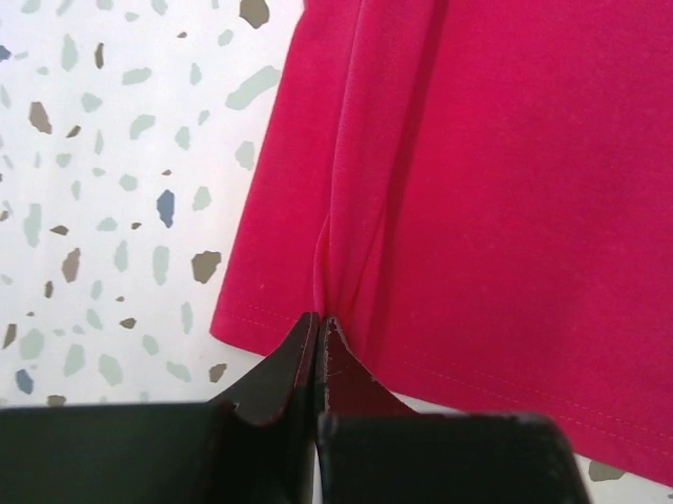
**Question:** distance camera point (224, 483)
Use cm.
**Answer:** about 3.8 cm

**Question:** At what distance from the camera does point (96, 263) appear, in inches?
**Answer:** about 9.1 in

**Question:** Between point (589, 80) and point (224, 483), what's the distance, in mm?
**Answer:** about 190 mm

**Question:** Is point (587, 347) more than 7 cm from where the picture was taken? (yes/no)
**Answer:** yes

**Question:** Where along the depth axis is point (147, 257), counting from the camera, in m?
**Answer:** about 0.221 m

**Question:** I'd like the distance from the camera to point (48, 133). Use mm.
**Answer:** about 237 mm

